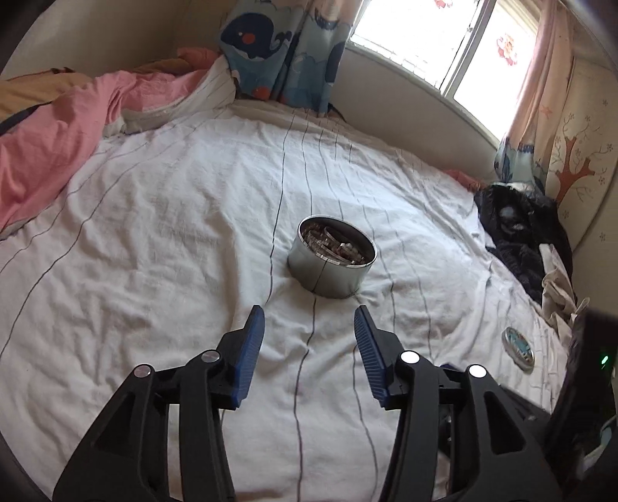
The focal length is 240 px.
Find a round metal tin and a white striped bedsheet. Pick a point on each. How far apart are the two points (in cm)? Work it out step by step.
Round metal tin: at (332, 263), depth ≈ 23.5 cm
White striped bedsheet: at (155, 251), depth ≈ 19.7 cm
Difference in the image plane ≈ 17.3 cm
Depth difference = 23.5 − 19.7 = 3.8 cm
Straight-line distance = √(difference in the image plane² + depth difference²) = √(17.3² + 3.8²) = 17.7 cm
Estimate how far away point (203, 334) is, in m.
0.161
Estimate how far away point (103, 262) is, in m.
0.163
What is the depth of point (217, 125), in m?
0.553
